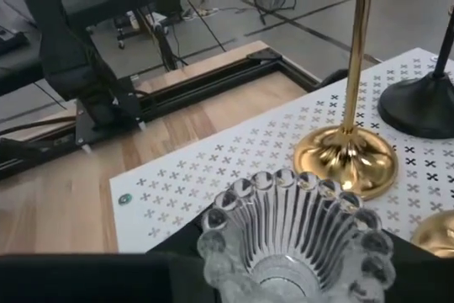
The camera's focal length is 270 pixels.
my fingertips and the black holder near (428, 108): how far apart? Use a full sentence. The black holder near (428, 108) is located 15 centimeters from the end effector's fingertips.
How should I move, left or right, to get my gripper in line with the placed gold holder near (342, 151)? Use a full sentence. The placed gold holder near (342, 151) lies to the gripper's right.
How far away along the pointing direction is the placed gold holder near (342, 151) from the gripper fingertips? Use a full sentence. The approach depth from the fingertips to the placed gold holder near (342, 151) is about 6 centimeters.
